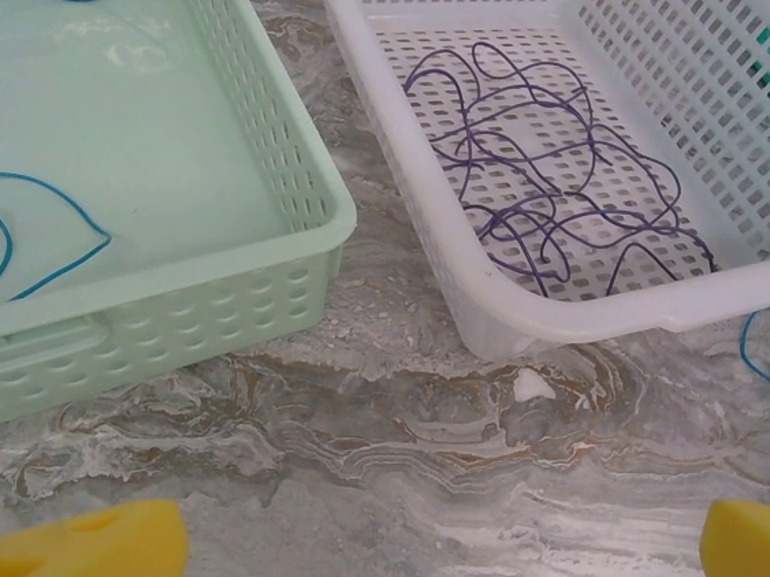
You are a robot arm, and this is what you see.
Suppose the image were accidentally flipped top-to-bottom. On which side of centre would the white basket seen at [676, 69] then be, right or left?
Right
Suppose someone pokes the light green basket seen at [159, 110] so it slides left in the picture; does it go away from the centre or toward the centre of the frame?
Away from the centre
